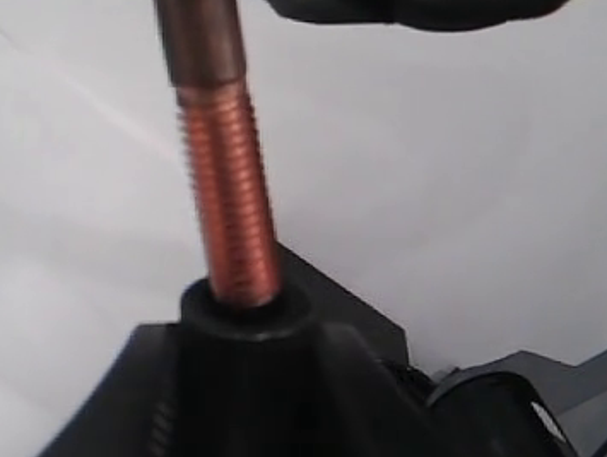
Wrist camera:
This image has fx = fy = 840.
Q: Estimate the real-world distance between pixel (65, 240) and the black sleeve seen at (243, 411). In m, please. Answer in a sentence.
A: The actual distance between pixel (65, 240) and the black sleeve seen at (243, 411) is close to 0.508m.
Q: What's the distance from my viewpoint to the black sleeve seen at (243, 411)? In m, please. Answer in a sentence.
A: The black sleeve seen at (243, 411) lies at roughly 0.104m from the camera.
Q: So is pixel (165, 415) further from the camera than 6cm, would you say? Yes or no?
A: Yes.
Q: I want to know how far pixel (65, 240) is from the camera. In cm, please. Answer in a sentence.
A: Measured from the camera, pixel (65, 240) is 58.5cm away.
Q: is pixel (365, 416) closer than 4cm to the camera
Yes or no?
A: No.
